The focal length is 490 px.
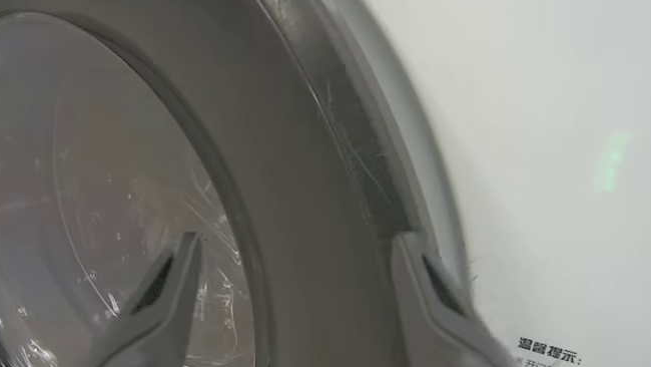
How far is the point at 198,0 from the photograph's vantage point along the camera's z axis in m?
0.142

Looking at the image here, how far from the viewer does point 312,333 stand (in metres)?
0.162

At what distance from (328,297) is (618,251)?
0.097 metres

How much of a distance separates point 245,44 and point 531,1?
3.60 inches

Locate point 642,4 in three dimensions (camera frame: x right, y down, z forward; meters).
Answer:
(0.091, -0.052, 0.148)

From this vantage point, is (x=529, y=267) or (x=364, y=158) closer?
(x=364, y=158)

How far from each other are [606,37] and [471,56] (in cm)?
3.9

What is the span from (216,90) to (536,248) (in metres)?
0.123

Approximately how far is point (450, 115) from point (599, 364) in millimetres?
102

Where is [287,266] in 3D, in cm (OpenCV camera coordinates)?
(-1.3, 2.6, 15.9)

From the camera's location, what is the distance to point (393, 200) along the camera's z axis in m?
0.140

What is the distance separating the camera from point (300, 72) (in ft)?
0.447

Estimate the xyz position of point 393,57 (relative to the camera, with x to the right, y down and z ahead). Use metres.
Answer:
(0.024, -0.046, 0.181)

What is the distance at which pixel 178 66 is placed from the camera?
0.507 feet

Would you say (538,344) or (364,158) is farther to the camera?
(538,344)

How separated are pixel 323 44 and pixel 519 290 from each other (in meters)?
0.116

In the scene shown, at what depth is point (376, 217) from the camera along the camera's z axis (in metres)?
0.140

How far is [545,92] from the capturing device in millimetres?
165

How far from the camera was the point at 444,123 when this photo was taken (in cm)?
18.1

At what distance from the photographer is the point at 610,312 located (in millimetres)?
176

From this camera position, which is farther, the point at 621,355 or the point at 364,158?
the point at 621,355
